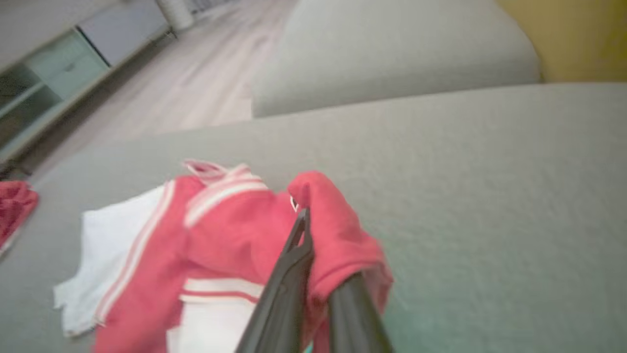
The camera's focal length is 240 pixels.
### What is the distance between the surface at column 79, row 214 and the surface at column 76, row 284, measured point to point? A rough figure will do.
14 centimeters

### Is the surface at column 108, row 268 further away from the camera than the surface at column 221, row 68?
no

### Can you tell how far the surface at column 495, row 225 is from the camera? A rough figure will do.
18 centimeters

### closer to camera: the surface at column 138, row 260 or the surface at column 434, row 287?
the surface at column 434, row 287

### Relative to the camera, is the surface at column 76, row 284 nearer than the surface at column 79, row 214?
yes

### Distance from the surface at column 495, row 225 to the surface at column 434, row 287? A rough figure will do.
7 centimeters

